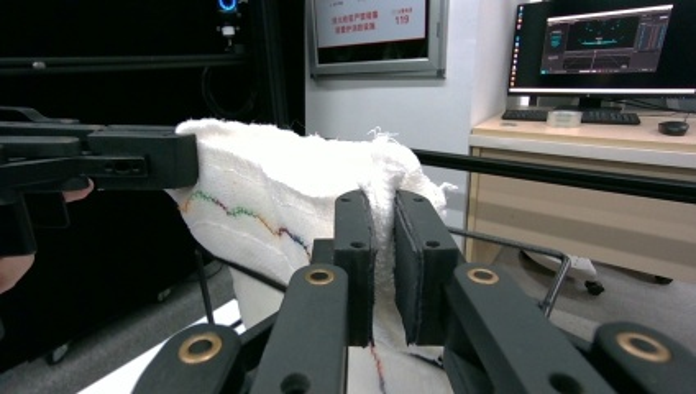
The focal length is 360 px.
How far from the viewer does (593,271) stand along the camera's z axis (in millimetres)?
1498

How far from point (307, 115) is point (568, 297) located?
1.401 m

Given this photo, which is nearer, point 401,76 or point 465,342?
point 465,342

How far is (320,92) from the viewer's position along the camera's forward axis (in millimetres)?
1608

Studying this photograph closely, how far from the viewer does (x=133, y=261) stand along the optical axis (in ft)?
4.792

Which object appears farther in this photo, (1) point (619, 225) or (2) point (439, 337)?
(1) point (619, 225)

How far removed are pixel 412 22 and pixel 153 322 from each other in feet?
5.186

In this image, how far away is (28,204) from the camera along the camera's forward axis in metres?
0.168

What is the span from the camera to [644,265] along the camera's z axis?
3.634 ft

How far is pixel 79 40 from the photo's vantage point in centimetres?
102.1

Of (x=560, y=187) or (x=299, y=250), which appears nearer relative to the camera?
(x=299, y=250)

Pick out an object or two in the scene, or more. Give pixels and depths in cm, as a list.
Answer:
- cloth (271, 197): 14.8 cm

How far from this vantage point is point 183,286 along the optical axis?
5.697ft

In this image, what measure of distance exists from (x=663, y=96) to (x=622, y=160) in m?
0.460

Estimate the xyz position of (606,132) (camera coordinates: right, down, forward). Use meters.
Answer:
(0.820, -0.204, 1.119)

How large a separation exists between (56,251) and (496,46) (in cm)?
176.2

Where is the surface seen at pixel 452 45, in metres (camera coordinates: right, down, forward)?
(0.360, -0.520, 1.220)

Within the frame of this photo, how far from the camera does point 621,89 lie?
1.305 meters
